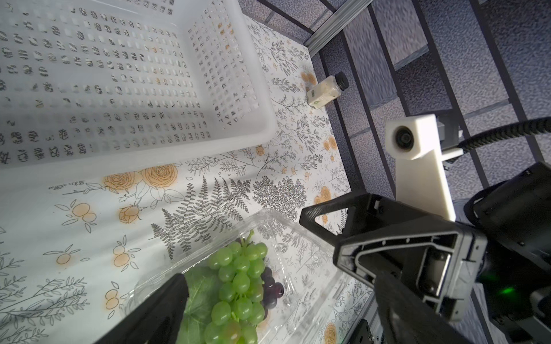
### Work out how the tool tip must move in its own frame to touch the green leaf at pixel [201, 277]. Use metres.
0.085 m left, 0.108 m down, 0.079 m forward

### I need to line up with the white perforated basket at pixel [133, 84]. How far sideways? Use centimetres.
18.6 cm left

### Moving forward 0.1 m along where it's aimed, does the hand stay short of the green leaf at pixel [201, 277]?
no

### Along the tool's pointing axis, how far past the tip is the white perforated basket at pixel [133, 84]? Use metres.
about 0.206 m

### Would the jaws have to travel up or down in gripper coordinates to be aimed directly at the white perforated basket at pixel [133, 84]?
up

